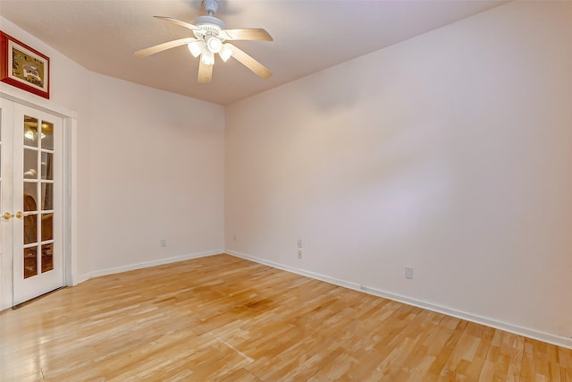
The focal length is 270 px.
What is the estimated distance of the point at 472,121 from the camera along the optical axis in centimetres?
249

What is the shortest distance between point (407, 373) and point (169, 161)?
422 centimetres

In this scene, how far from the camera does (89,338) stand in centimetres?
215

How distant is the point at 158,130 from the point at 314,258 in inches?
125

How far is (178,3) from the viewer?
230cm

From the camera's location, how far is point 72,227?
131 inches

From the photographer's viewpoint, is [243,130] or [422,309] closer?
[422,309]

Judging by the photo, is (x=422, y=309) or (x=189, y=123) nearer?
(x=422, y=309)

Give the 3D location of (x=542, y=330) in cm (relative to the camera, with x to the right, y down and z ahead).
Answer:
(206, 112, 217)

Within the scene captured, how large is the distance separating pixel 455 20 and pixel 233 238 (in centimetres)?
433

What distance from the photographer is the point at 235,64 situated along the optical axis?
11.2 ft

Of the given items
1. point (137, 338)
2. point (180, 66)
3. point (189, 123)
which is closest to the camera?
point (137, 338)

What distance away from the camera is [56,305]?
2760 mm

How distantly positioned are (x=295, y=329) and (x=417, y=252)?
1.48m

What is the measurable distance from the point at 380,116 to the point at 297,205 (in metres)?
1.65

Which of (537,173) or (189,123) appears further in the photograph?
(189,123)

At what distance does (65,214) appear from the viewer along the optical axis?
3.31 meters

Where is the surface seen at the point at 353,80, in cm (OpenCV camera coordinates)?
(83, -135, 332)

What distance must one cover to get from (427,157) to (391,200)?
0.58 meters

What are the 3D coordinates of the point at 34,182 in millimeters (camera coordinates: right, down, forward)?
(-2724, -97, 2939)

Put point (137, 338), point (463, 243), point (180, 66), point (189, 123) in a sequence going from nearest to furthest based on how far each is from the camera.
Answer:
point (137, 338), point (463, 243), point (180, 66), point (189, 123)

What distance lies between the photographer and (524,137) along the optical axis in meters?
2.26

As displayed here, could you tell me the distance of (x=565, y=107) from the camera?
210 centimetres
